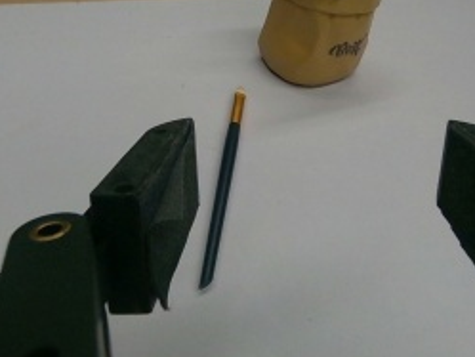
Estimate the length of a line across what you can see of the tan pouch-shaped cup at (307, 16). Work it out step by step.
Physical size ≈ 7.5 cm
Endpoints: (271, 5), (367, 36)
Size in the image = √((367 − 271)² + (36 − 5)²) = 101 px
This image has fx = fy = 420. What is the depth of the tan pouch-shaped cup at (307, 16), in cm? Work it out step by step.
Depth = focal length × physical size / size in the image = 420 × 7.5 / 101 = 31.2 cm
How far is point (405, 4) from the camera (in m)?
0.509
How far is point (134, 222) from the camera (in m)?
0.069
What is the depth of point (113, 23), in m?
0.340
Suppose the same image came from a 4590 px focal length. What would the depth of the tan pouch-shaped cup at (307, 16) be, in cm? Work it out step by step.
Depth = focal length × physical size / size in the image = 4590 × 7.5 / 101 = 340.8 cm
